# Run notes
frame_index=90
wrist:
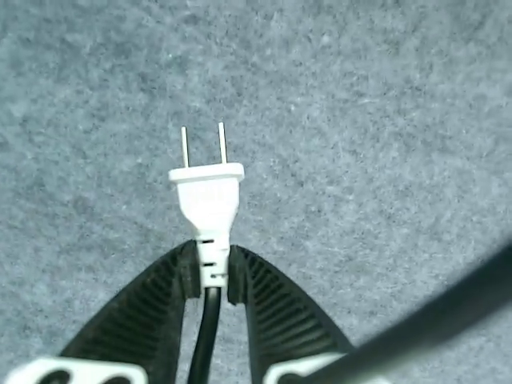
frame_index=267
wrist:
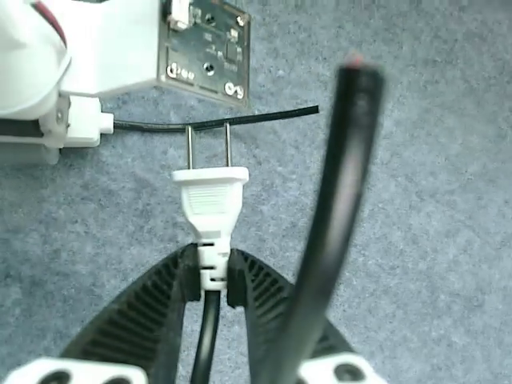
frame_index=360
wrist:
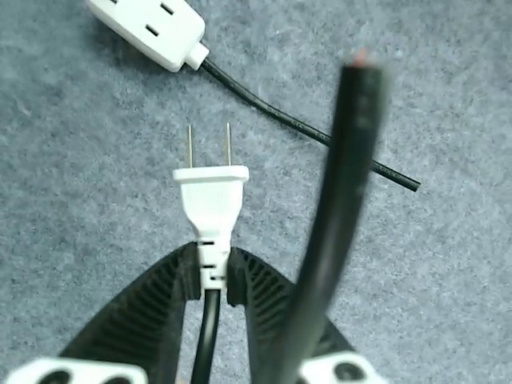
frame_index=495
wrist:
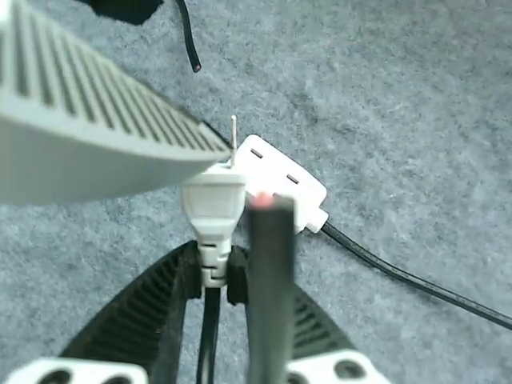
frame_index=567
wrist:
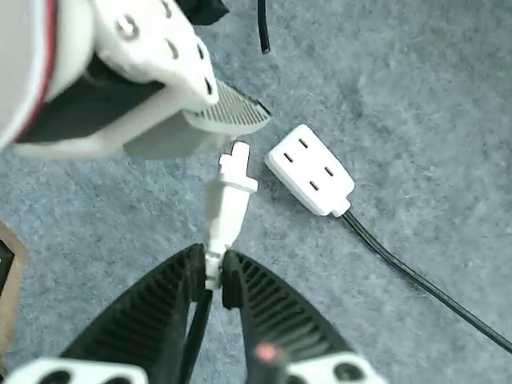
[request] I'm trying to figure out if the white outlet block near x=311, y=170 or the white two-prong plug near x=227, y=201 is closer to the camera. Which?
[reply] The white two-prong plug.
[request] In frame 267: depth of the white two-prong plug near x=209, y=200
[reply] 12.2 centimetres.
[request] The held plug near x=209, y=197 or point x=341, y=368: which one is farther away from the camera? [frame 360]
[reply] The held plug near x=209, y=197.
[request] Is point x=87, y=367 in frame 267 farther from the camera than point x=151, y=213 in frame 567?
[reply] No.
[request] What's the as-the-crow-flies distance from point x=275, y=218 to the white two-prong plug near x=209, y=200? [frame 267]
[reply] 12.9 centimetres.
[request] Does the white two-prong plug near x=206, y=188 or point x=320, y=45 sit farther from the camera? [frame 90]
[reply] Point x=320, y=45.
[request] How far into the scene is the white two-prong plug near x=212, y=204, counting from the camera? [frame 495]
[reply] 11.5 centimetres.
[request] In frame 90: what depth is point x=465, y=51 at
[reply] 18.5 centimetres.
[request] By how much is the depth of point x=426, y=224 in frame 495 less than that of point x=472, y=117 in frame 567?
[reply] 4.8 centimetres.
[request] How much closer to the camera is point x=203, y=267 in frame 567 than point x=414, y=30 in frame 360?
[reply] 9.4 centimetres.
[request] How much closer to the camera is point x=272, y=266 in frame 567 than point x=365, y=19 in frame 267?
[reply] 6.2 centimetres.
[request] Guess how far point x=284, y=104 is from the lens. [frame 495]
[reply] 23.2 centimetres.
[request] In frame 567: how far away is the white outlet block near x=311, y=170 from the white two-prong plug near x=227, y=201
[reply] 10.6 centimetres.
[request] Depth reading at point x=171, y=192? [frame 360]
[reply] 20.0 centimetres.
